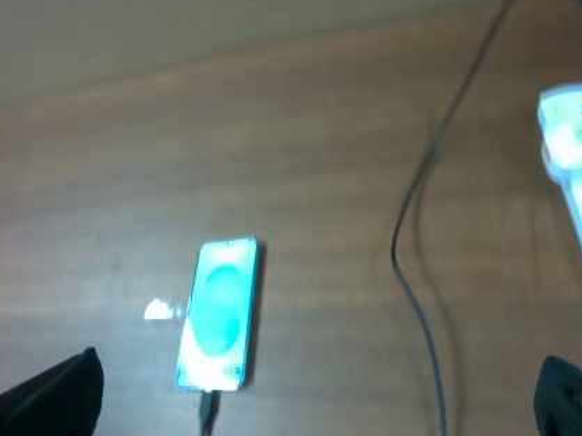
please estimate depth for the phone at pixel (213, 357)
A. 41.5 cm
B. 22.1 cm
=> A
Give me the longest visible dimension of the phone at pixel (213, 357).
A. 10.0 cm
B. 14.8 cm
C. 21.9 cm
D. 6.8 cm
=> B
